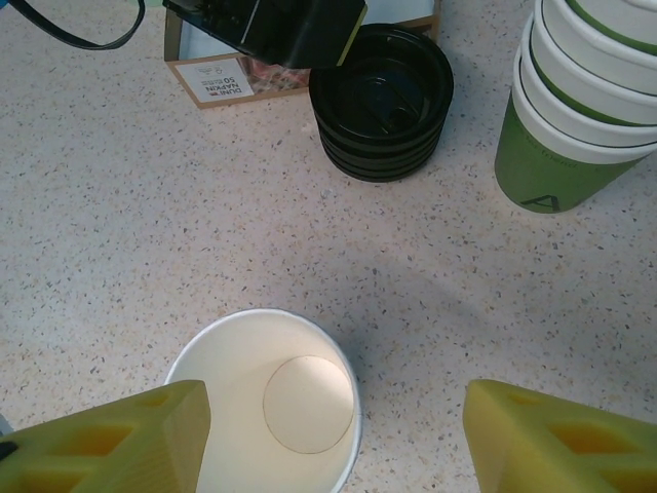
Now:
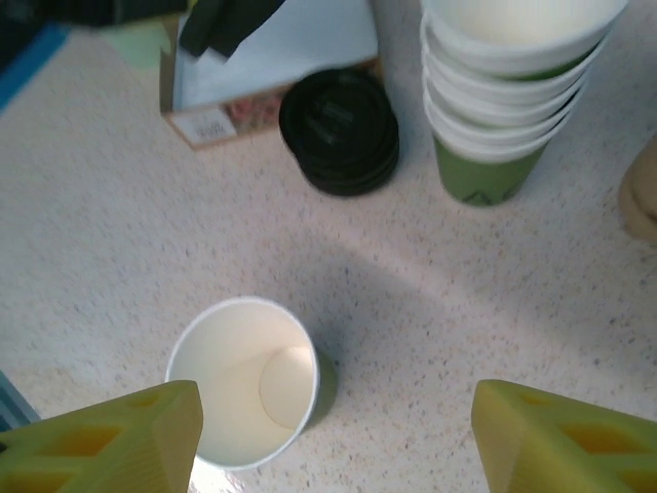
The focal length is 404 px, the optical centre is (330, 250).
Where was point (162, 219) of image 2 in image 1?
[157, 186]
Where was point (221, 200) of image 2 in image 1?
[229, 171]
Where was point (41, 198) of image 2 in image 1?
[12, 147]
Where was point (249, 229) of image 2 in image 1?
[261, 209]
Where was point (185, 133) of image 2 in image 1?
[192, 86]
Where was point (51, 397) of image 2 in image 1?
[12, 386]
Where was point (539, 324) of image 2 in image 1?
[599, 356]
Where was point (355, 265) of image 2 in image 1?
[385, 265]
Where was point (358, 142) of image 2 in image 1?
[406, 119]
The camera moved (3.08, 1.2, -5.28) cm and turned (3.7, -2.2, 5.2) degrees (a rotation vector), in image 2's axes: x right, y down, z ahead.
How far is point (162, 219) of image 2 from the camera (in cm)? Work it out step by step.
Same point in image 1: (157, 186)
Lens distortion: small
With the camera's turn undone = (157, 186) rotated by (-3.7, 2.2, -5.2) degrees = (172, 228)
Disparity in x = 172 − 162 = 10 px
Pixels from centre = 172 − 330 = -158 px
Depth = (focal length × move right − pixels from centre × move ahead) ÷ disparity = (404 × 3.08 − (-158) × (-5.28)) ÷ 10 = (1244.32 − 834.24) ÷ 10 = 410.08 ÷ 10 = 41.0 cm
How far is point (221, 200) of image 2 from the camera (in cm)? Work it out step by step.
Same point in image 1: (229, 171)
Lens distortion: small
With the camera's turn undone = (229, 171) rotated by (-3.7, 2.2, -5.2) degrees = (241, 207)
Disparity in x = 241 − 221 = 20 px
Pixels from centre = 241 − 330 = -89 px
Depth = (focal length × move right − pixels from centre × move ahead) ÷ disparity = (404 × 3.08 − (-89) × (-5.28)) ÷ 20 = (1244.32 − 469.92) ÷ 20 = 774.4 ÷ 20 = 38.7 cm
